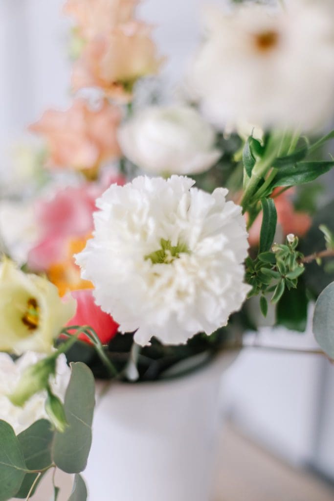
Is the white carnation seen at <167, 258> nearer the camera than the surface at <247, 40> is?
A. Yes
B. No
B
Is the surface at <303, 24> nearer the camera than the green stem seen at <263, 167> is?
A. No
B. Yes
B
Distance from the green foliage sprig seen at <275, 271> to the green stem seen at <263, 167>?
A. 5 cm
B. 9 cm
A
So how far is the surface at <247, 40> from the surface at <235, 294>?
A. 15 cm
B. 6 cm
C. 4 cm
D. 9 cm
D
What is the depth value of the surface at <215, 218>?
A. 28 cm
B. 16 cm
A
